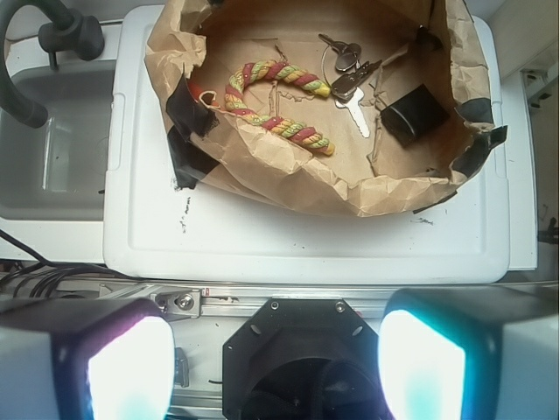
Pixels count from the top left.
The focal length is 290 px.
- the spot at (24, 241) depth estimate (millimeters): 303
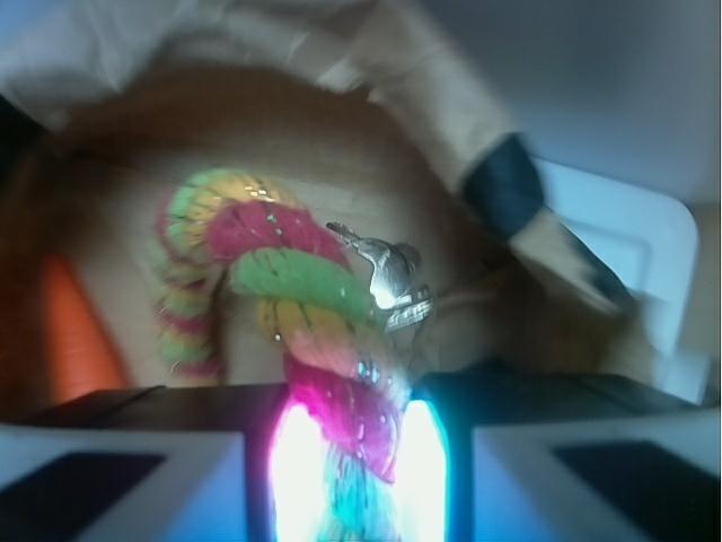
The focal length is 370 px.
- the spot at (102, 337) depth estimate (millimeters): 172
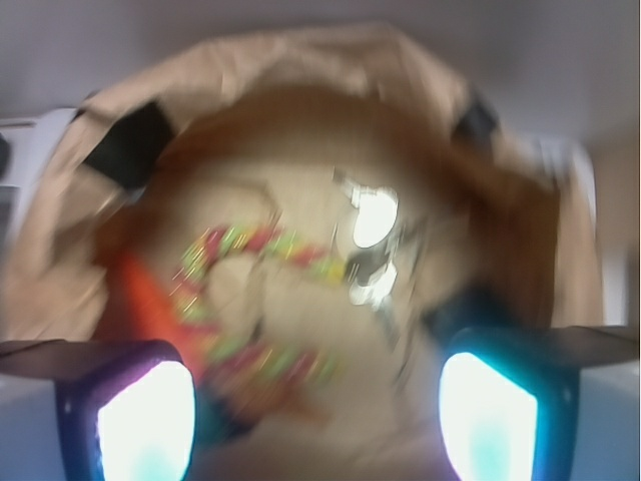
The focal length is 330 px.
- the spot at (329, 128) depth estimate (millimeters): 210
